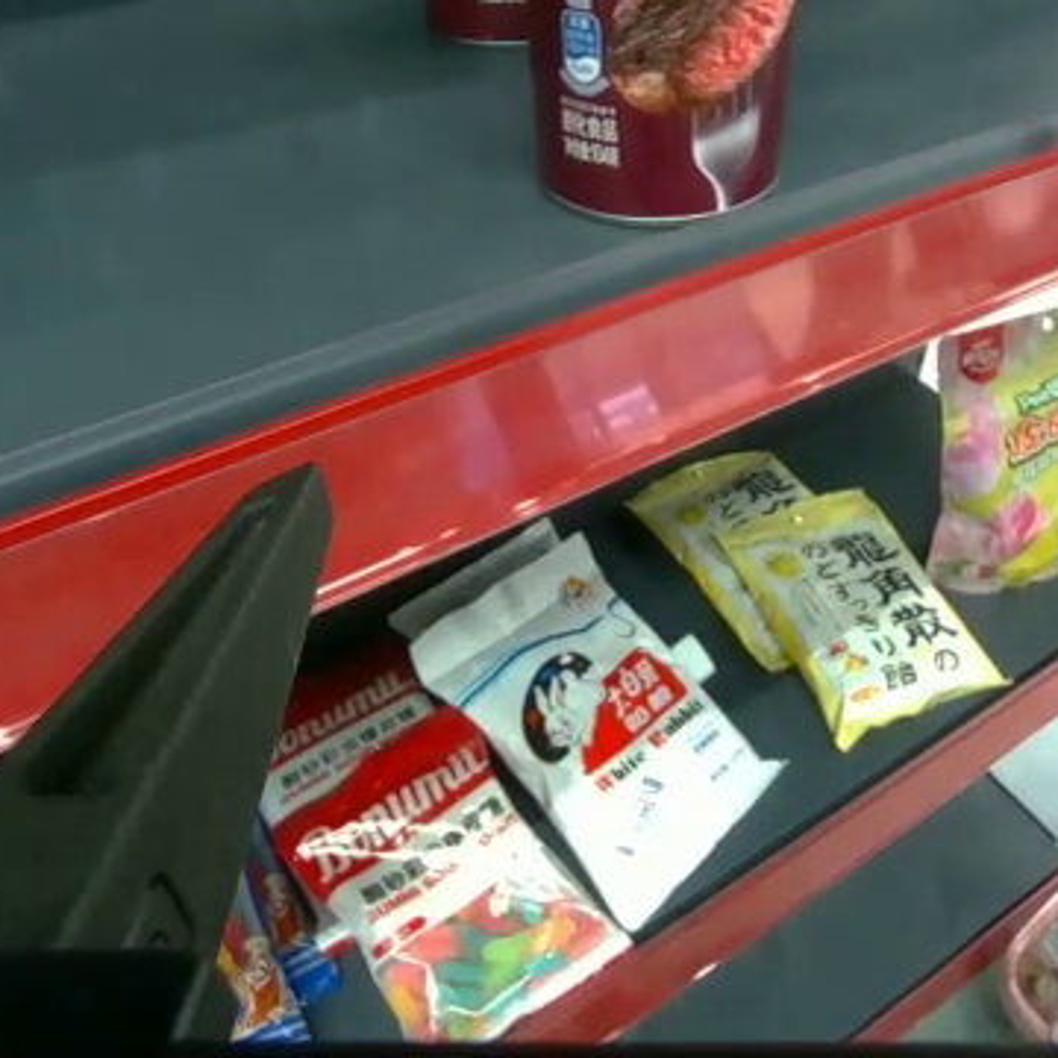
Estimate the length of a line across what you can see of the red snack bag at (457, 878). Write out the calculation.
Real size: about 10.6 cm
Edge pixels: (359, 947), (528, 830)
Apparent size = sqrt((528 - 359)^2 + (947 - 830)^2) = 206 px
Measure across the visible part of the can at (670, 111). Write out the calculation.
Real size: about 6.2 cm
Edge pixels: (536, 111), (783, 111)
Apparent size = 783 - 536 = 247 px
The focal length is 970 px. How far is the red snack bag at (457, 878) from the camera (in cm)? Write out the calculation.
Depth = focal length * real size / apparent size = 970 * 10.6 / 206 = 49.9 cm
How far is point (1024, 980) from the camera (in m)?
0.921
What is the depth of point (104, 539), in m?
0.182
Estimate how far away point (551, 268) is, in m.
0.232
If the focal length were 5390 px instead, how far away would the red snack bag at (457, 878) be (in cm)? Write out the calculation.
Depth = focal length * real size / apparent size = 5390 * 10.6 / 206 = 277.3 cm
